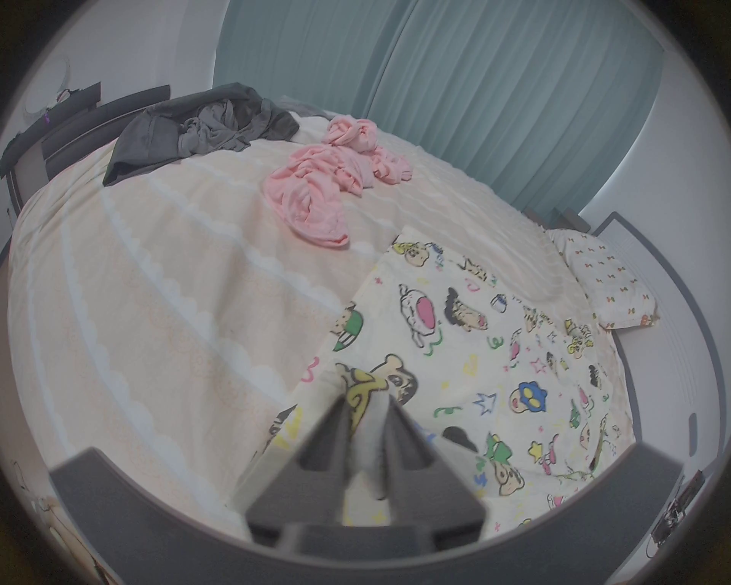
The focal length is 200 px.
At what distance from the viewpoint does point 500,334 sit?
0.194m

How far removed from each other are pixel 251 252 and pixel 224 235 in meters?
0.036

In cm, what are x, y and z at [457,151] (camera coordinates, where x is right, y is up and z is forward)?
(59.5, 91.0, 103.0)

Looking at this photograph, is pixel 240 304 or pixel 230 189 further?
pixel 230 189

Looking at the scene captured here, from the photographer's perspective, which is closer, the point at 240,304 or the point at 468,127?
the point at 240,304

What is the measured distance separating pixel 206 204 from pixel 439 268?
0.286 metres

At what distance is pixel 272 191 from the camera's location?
0.211 meters

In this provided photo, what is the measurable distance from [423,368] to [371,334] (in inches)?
1.92

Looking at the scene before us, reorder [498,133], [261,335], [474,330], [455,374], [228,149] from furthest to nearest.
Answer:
[498,133] → [228,149] → [474,330] → [455,374] → [261,335]

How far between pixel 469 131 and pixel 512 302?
1298 mm

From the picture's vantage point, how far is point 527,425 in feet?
0.443

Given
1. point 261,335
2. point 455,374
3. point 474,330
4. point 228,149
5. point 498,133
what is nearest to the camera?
point 261,335

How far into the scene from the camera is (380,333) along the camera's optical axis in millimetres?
148

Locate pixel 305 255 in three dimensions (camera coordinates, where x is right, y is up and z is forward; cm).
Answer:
(-5.7, 3.5, 18.3)

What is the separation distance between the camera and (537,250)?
539mm

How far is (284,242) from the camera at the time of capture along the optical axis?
0.186m

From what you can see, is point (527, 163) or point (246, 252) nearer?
point (246, 252)

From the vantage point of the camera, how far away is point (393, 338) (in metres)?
0.149

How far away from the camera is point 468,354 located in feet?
0.540

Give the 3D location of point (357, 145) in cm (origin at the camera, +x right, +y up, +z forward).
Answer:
(-1.3, 26.9, 30.9)

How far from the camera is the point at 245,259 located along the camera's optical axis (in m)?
0.157

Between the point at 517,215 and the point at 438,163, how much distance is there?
1.502ft

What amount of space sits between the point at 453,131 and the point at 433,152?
0.632 ft
